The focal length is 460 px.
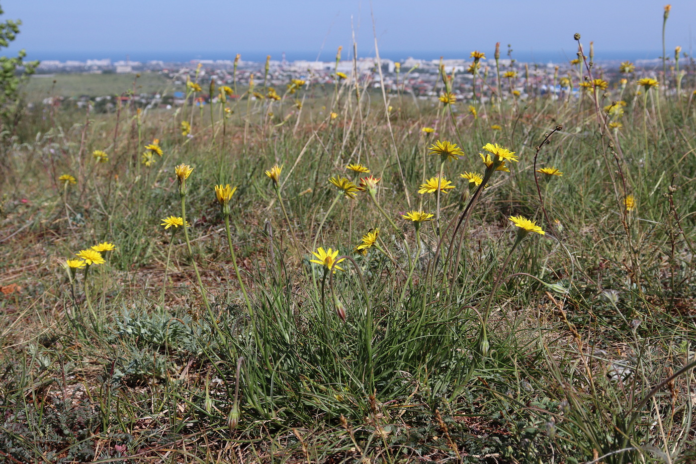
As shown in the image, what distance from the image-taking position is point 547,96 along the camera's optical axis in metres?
4.39

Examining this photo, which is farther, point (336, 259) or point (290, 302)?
point (290, 302)

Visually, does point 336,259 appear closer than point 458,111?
Yes

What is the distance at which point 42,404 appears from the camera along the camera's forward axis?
1394 millimetres

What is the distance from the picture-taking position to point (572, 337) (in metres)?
1.68

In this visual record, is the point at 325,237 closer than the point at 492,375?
No

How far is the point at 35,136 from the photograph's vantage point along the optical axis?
21.5 ft

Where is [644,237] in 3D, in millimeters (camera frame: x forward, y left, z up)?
(2234, -1440, -29)

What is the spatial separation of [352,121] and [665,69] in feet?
7.48

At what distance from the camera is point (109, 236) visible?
274 cm

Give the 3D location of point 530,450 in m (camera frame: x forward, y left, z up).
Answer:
(1.21, -0.48, -0.58)

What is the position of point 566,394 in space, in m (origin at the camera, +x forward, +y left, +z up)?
(1.24, -0.59, -0.44)

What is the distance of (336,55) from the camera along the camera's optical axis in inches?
129

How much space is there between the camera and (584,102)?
4.58 metres

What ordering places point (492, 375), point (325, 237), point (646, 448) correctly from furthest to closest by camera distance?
point (325, 237) > point (492, 375) > point (646, 448)

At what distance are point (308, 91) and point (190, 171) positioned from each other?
4.02 meters

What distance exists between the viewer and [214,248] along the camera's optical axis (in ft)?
8.63

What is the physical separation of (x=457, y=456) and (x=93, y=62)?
59876 millimetres

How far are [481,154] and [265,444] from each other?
1.06 metres

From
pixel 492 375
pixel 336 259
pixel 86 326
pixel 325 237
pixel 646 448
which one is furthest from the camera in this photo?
pixel 325 237

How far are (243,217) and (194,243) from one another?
35 centimetres

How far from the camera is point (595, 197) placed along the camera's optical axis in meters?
2.71

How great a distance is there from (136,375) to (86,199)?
6.59 feet
